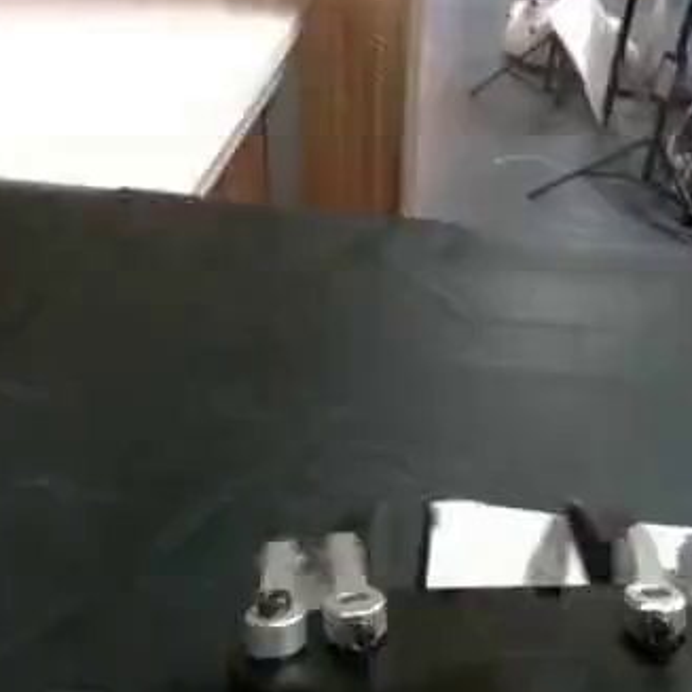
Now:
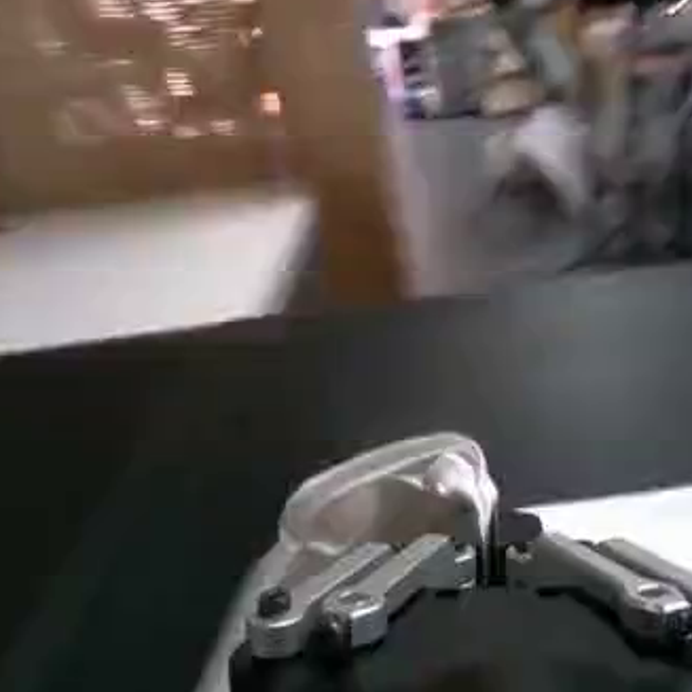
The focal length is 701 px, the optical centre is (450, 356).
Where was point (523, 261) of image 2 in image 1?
[526, 153]
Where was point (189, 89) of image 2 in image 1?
out of view
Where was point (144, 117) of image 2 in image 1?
out of view
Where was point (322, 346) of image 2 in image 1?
[281, 270]
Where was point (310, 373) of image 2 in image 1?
[249, 323]
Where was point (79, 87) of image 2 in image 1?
out of view
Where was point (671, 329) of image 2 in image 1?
out of view
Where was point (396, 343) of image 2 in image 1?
[405, 299]
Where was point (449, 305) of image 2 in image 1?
[495, 245]
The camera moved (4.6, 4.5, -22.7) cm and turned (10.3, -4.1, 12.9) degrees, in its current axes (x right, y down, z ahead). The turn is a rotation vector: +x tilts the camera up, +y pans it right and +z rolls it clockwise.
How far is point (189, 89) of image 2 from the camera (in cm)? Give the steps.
Same point in image 1: out of view, so can't triangulate
Depth by eye ≈ 118.3 cm
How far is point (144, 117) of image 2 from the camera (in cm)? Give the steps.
Same point in image 1: out of view, so can't triangulate
Depth by eye ≈ 120.4 cm
